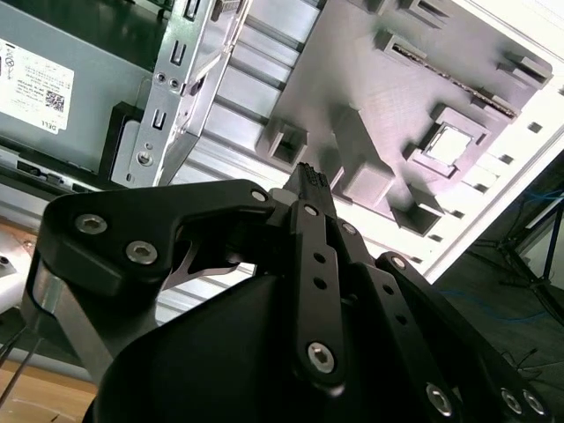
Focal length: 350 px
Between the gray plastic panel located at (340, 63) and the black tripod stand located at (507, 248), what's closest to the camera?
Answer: the gray plastic panel
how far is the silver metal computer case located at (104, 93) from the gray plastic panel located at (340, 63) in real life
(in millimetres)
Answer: 216mm
